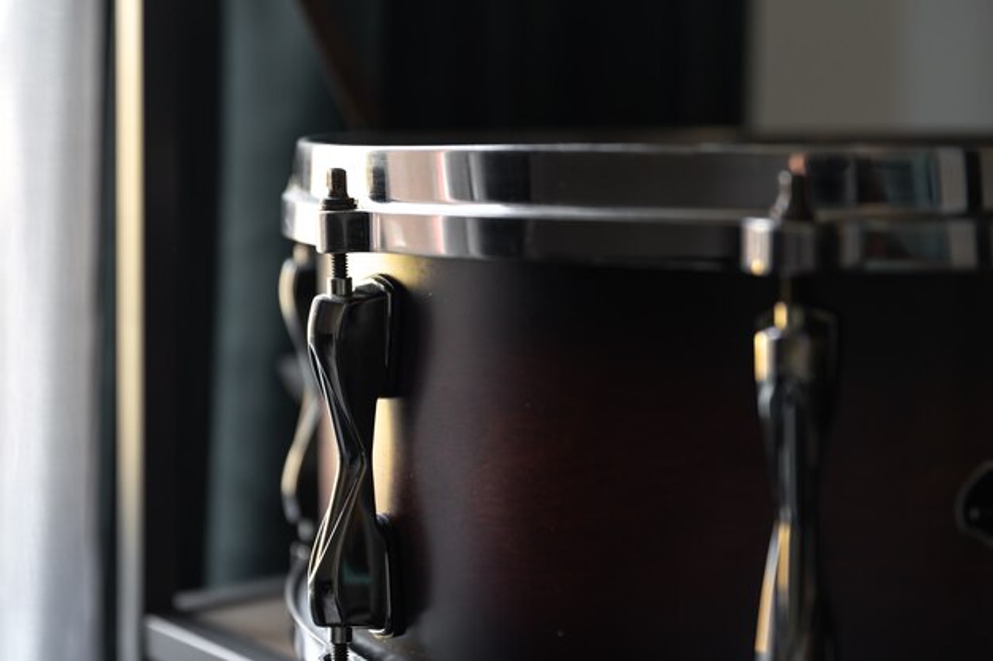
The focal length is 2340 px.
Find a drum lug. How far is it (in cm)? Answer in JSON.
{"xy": [351, 412], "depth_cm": 62.8}
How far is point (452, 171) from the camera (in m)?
0.601
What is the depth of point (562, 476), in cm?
60.7
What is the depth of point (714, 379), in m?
0.586
